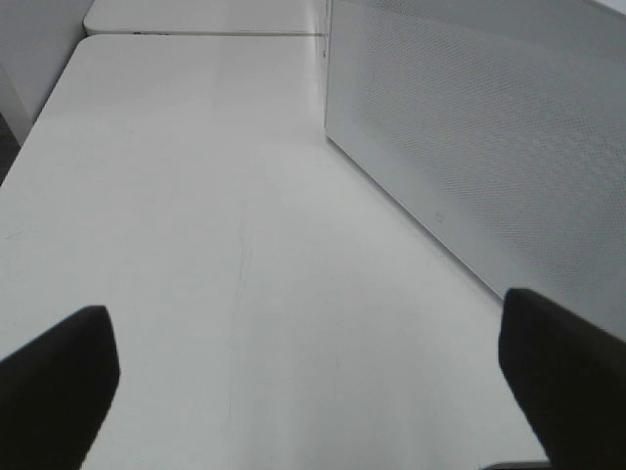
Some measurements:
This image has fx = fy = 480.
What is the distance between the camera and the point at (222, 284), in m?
Approximately 0.423 metres.
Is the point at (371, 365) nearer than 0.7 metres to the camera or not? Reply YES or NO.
YES.
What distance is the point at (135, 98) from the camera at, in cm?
Approximately 59.4 centimetres.
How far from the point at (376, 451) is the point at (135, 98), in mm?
Approximately 476 millimetres.
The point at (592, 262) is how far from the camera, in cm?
Approximately 31.1 centimetres.
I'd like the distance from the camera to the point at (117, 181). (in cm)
Approximately 50.1 centimetres.
